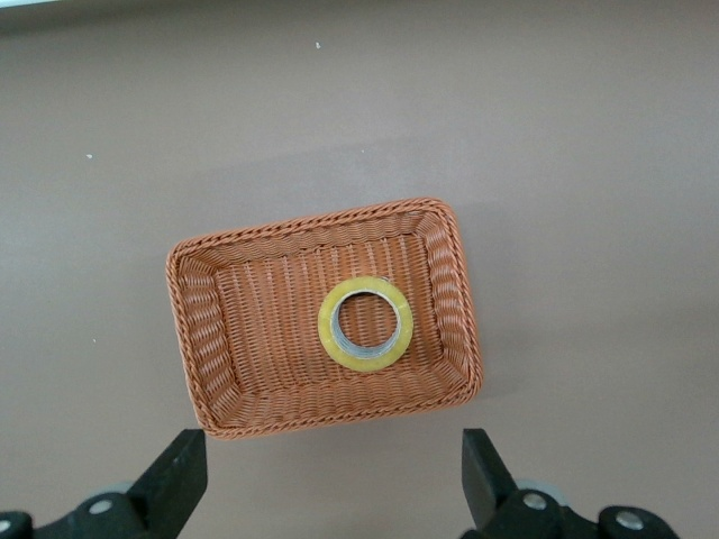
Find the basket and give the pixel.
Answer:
[325,421]

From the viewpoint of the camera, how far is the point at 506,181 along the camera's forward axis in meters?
0.550

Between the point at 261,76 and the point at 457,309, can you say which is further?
the point at 261,76

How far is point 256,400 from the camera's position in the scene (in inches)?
22.22

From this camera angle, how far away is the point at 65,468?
59.0cm

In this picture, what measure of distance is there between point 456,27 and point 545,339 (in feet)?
1.351

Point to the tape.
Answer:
[325,325]

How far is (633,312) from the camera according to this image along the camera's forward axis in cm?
55.2

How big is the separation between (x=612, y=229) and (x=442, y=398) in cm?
30.4

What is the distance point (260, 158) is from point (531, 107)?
35.1cm

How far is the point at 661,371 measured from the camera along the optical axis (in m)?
0.554

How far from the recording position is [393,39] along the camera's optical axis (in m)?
0.547

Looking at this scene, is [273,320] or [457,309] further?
[273,320]

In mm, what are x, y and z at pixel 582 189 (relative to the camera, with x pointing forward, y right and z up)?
(547, 277, 108)

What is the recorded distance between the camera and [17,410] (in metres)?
0.589

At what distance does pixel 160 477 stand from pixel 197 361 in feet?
1.417

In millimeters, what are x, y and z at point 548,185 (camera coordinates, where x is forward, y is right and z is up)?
(548, 235, 112)

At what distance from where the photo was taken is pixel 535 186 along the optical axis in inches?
21.61
